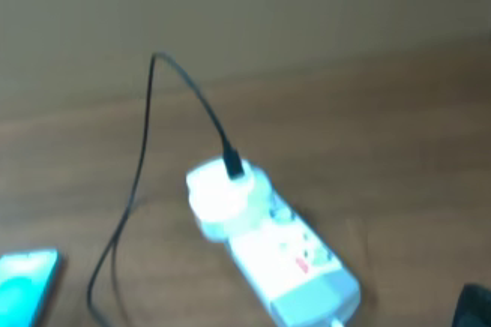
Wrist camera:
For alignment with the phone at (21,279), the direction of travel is left.
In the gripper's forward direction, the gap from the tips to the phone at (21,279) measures 10.8 in.
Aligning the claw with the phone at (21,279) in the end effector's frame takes 7.2 in to the left and 9.4 in down.
